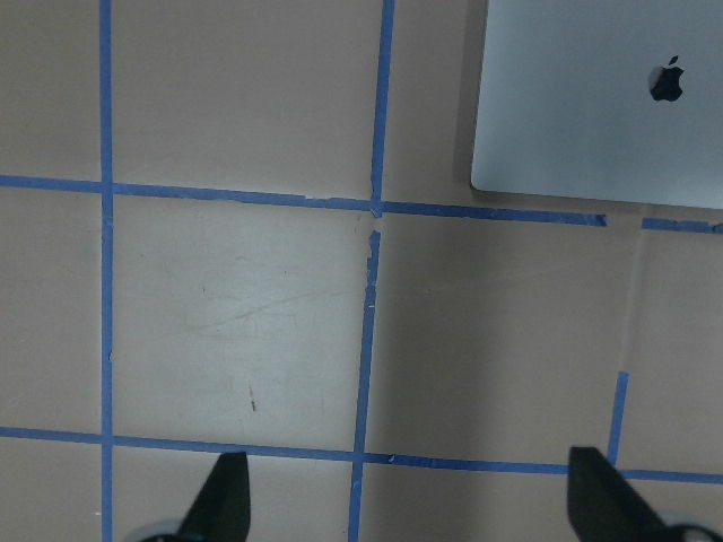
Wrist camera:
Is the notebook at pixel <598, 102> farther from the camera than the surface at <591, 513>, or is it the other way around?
Probably the notebook at pixel <598, 102>.
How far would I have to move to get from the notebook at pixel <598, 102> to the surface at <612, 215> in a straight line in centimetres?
About 9.9 cm, straight-line.
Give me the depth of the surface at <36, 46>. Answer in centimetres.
The depth is 45.1 cm.
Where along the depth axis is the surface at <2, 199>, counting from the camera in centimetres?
Around 47.0 cm.
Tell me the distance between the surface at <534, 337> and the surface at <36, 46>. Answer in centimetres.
I'd say 51.1 cm.
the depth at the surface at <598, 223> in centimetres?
The camera is 46.8 cm from the surface at <598, 223>.
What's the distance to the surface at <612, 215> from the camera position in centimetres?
Maybe 46.7 cm.
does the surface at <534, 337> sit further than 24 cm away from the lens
yes
